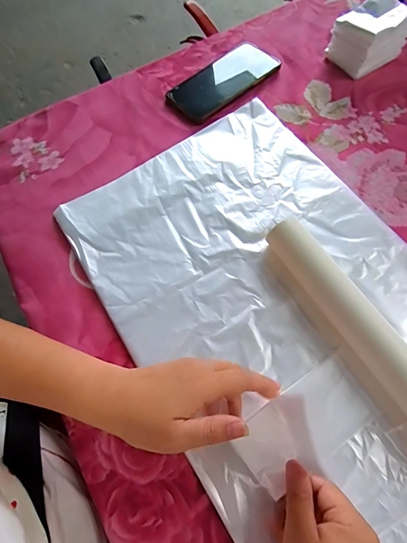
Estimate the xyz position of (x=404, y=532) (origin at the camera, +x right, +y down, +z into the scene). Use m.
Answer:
(0.159, 0.207, 0.272)

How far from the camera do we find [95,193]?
412 mm

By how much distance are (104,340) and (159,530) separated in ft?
0.562

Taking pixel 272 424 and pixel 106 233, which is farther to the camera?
pixel 106 233

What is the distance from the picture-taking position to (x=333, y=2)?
53.9cm

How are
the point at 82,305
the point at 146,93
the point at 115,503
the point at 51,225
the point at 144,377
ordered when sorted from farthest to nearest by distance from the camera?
the point at 146,93 > the point at 51,225 > the point at 82,305 > the point at 115,503 > the point at 144,377

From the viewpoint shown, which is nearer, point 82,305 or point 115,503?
point 115,503

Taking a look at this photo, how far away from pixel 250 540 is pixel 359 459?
11.3 cm

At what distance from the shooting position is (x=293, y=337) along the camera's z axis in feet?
1.102

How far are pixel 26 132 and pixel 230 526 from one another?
0.514 meters

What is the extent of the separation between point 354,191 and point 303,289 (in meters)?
0.149

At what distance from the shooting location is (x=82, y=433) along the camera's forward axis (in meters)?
0.322

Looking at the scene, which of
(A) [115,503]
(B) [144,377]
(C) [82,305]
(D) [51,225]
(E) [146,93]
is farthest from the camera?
(E) [146,93]

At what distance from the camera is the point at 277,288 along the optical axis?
13.77 inches

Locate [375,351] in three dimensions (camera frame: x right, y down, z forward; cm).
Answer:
(16.4, 7.6, 32.3)

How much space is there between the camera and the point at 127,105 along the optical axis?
0.476 m

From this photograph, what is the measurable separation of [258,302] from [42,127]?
0.383 meters

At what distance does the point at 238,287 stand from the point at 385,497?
21.7 centimetres

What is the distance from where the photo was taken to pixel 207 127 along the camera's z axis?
43.9 cm

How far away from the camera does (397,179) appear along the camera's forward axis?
402mm

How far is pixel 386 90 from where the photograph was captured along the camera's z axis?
17.85 inches

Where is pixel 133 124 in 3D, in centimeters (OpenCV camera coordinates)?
(-9.8, -20.4, 46.2)

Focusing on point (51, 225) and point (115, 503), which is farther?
point (51, 225)
